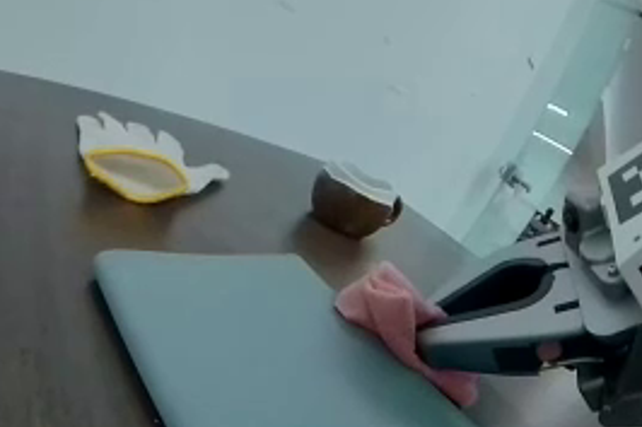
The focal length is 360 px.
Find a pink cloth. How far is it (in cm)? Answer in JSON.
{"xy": [377, 302], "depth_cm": 21.6}
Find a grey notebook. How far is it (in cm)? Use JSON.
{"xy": [237, 346], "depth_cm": 16.9}
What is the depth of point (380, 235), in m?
0.510
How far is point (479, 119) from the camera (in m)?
1.141
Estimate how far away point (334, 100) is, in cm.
77.6
